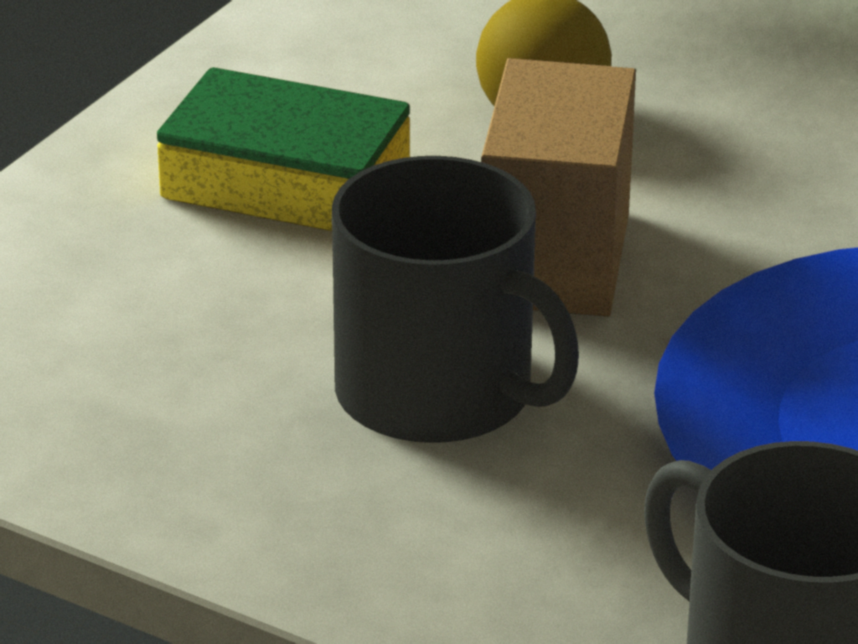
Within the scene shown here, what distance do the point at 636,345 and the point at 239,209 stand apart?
0.210 metres

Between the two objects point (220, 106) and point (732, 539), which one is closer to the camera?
point (732, 539)

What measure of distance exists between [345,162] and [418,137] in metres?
0.099

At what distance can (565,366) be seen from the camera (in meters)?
1.246

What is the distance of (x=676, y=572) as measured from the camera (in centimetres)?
116.9

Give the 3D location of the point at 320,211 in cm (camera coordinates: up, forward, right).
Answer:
(5.1, 141.4, -5.1)

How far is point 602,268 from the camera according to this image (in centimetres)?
134.8

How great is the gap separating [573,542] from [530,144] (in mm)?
197

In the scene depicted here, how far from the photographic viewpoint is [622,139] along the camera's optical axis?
1337 mm

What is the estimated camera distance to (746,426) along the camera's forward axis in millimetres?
1280

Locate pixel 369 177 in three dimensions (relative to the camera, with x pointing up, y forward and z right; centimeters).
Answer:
(6.2, 129.3, -2.6)

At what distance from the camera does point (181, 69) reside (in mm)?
1546

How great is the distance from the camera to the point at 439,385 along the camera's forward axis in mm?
1267

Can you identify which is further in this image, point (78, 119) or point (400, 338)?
point (78, 119)

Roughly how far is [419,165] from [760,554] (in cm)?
24.9

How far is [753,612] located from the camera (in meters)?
1.083

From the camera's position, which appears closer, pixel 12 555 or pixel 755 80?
pixel 12 555

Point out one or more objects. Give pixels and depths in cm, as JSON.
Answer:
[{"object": "sponge", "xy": [274, 145], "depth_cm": 141.2}]
